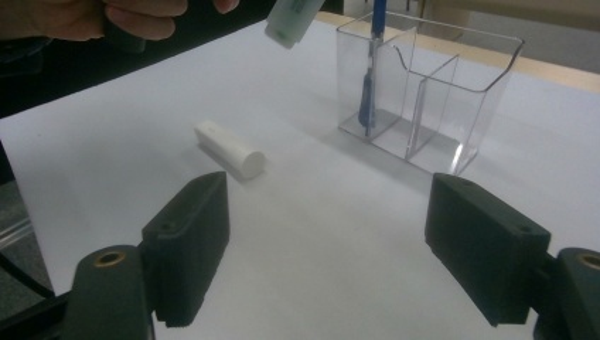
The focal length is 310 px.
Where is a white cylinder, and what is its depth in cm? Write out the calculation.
Position in the image: (242, 157)
Edges: (221, 157), (237, 137)
Size in pixels = √((237 - 221)² + (157 - 137)²) = 26 px
Real size ≈ 2.4 cm
Distance = focal length × real size / size in pixels = 310 × 2.4 / 26 = 28.6 cm
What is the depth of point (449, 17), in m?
1.801
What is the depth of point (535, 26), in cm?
196.8
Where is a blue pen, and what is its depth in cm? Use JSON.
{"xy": [378, 23], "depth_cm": 27.3}
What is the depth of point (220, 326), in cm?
18.9
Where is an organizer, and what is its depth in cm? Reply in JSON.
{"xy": [409, 78], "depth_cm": 22.8}
